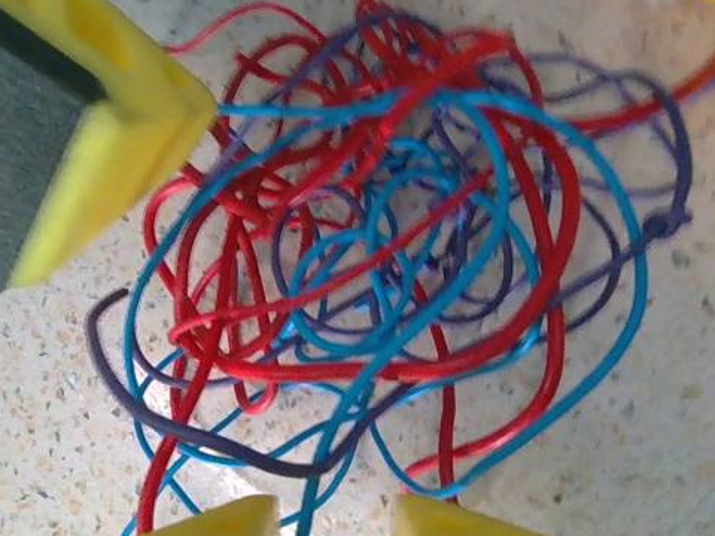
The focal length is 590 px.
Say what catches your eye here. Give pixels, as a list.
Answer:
- cables (398, 228)

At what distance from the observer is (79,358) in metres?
0.171

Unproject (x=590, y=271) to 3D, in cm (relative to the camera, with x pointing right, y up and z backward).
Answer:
(5.4, -0.1, -14.0)

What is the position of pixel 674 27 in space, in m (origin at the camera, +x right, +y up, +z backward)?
(0.075, 0.057, -0.145)

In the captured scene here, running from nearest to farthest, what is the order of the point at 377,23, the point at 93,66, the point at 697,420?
1. the point at 93,66
2. the point at 697,420
3. the point at 377,23

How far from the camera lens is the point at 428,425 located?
0.142 m

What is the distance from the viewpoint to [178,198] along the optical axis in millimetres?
171

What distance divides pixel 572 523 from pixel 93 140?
0.412 feet

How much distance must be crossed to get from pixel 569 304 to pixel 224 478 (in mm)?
99

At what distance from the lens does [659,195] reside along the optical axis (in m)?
0.139

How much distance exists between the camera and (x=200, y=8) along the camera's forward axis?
0.181m

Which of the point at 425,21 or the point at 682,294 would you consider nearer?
the point at 682,294

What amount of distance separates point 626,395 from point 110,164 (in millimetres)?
118

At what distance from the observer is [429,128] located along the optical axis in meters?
0.152

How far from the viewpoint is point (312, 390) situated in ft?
0.496

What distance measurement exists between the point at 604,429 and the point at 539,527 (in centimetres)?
2.7

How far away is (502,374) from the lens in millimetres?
140

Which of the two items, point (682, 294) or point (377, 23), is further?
point (377, 23)
